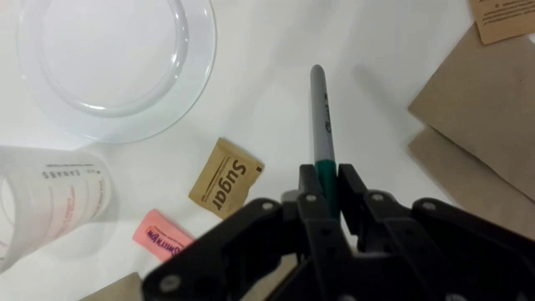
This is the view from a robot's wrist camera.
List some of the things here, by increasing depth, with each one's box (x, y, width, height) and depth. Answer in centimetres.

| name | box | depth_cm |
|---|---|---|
| translucent plastic cup | [0, 146, 112, 126] | 20.2 |
| brown paper napkin | [409, 25, 126, 174] | 26.1 |
| brown paper napkin | [409, 128, 126, 111] | 26.4 |
| brown sugar packet | [189, 138, 75, 81] | 27.9 |
| clear plastic plate | [17, 0, 199, 143] | 28.6 |
| pink sweetener packet | [133, 209, 60, 53] | 29.2 |

